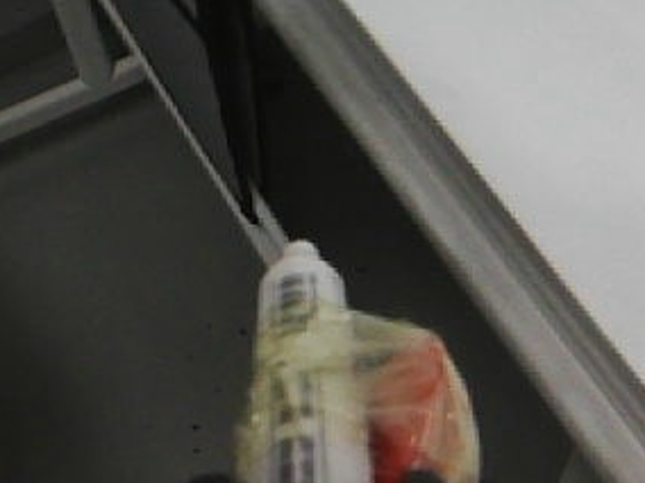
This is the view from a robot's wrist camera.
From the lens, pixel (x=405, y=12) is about 27.2 cm away.
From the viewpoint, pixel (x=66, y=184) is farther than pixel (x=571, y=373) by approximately 110.5 cm.
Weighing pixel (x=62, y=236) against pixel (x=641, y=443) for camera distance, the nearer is pixel (x=641, y=443).
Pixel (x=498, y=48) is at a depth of 25.2 cm.
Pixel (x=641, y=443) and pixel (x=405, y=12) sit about 11.6 cm from each other.
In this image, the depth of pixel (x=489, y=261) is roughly 25.1 cm.
